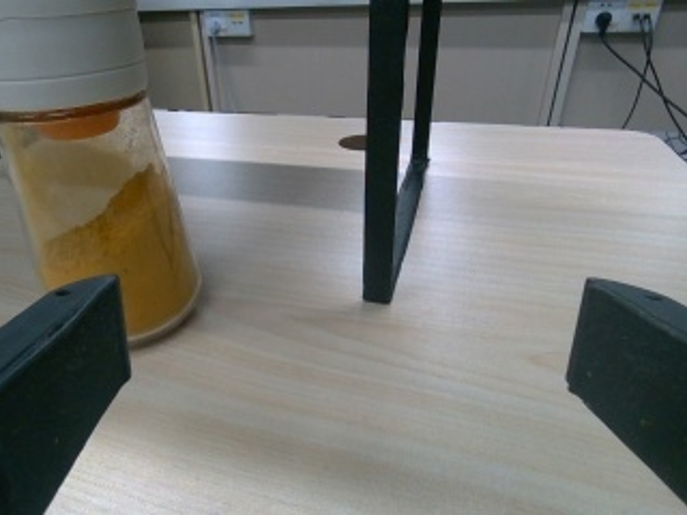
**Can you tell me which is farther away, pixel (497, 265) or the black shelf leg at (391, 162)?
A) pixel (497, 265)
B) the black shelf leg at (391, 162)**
A

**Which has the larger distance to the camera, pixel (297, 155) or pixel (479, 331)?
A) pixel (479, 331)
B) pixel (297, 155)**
B

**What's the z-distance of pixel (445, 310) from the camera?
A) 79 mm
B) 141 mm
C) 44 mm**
B

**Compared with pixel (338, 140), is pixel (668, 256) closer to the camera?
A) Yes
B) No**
A

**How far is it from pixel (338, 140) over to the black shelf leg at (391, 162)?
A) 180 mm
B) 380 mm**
A

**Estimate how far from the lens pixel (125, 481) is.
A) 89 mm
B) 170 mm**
A

